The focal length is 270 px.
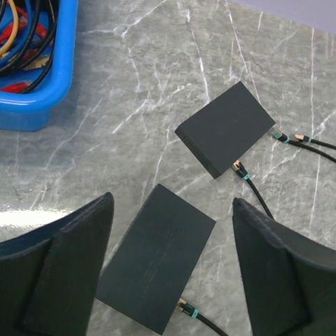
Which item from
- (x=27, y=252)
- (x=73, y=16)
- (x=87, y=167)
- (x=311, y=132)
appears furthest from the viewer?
(x=311, y=132)

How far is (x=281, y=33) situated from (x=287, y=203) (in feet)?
1.280

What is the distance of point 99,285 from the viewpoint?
0.317 metres

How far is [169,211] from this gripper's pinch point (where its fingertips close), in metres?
0.222

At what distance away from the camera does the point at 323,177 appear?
506 mm

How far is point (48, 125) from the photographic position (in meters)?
0.380

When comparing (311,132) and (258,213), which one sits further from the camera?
(311,132)

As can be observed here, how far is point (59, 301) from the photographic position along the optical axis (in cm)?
9.0

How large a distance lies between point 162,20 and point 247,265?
0.495 meters

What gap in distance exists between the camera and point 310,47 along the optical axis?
617 mm

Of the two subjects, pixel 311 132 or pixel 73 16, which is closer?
pixel 73 16

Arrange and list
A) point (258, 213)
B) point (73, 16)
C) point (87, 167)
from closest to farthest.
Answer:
point (258, 213) < point (73, 16) < point (87, 167)

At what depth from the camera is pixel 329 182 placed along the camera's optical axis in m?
0.508

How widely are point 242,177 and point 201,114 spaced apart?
4.82 inches

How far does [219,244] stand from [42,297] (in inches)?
13.78

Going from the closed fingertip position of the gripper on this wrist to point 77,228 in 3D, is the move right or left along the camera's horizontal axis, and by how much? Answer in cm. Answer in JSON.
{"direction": "left", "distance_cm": 3.6}

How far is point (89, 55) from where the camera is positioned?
1.418 feet

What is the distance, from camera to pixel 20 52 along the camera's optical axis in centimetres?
35.2

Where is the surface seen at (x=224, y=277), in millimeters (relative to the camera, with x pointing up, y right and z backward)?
(-158, 81, -389)

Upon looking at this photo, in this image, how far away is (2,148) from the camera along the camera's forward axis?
355 millimetres

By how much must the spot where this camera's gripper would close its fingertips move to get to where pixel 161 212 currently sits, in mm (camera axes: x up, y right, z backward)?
(-40, -11, -215)

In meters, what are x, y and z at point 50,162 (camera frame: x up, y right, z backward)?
(0.008, -0.154, -0.366)

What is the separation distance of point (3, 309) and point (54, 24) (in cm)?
41.3

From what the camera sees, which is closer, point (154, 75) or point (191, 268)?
point (191, 268)

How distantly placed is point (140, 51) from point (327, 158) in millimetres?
409

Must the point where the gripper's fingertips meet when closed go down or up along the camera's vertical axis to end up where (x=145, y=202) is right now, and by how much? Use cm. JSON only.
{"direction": "down", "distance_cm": 2.7}

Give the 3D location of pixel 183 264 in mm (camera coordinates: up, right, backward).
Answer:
(-126, 21, -353)
